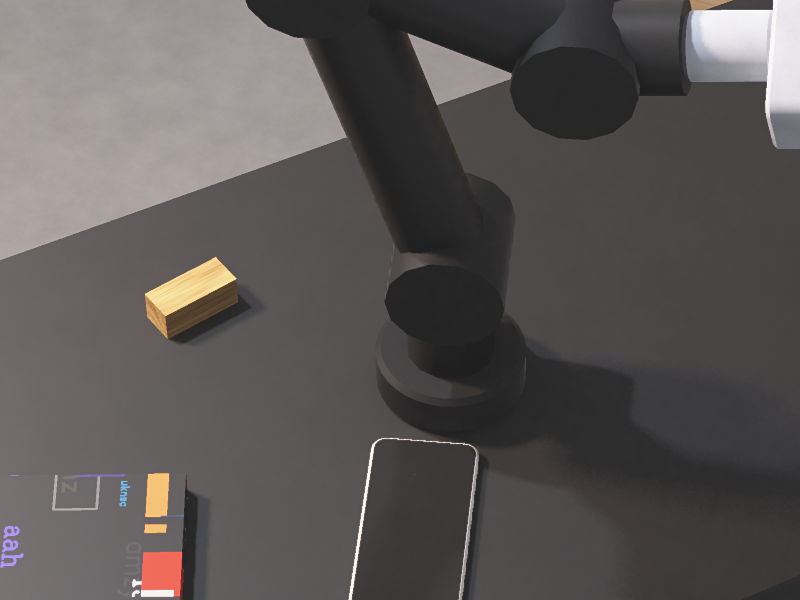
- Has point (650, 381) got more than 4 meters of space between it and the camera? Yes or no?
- no
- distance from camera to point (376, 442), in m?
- 2.16 meters
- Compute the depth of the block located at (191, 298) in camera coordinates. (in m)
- 2.24 meters
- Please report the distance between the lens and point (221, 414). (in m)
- 2.19 meters
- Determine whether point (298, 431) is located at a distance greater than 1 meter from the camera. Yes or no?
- yes
